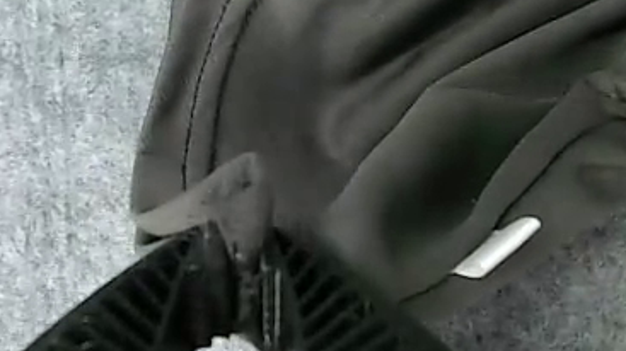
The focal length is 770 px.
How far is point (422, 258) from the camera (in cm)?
18.4
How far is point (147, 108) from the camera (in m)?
0.219
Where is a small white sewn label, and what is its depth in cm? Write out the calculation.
Position in the image: (504, 242)
Edges: (464, 275), (534, 217)
Size in pixels = sqrt((534 - 464)^2 + (275 - 217)^2) = 91 px
Actual size: about 2.2 cm
Distance from the camera = focal length * actual size / size in pixels = 770 * 2.2 / 91 = 18.6 cm
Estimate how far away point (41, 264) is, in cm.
23.4
